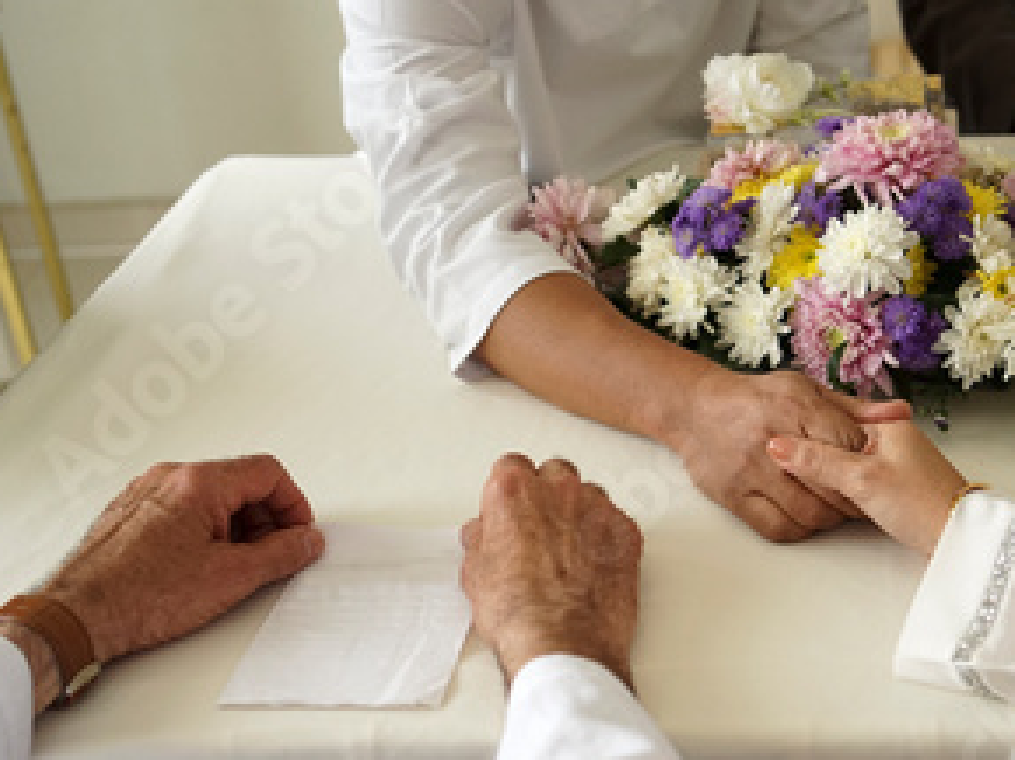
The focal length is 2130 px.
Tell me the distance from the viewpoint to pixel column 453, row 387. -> Roughly 1.438 m.
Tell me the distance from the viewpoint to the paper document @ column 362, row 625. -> Roughly 1.203 m.
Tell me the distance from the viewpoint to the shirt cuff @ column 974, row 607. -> Roughly 1.149 m.
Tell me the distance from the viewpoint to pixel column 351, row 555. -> Roughly 1.259 m.
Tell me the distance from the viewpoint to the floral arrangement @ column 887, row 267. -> Roughly 1.303 m.
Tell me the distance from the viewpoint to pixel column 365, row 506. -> Roughly 1.311 m.
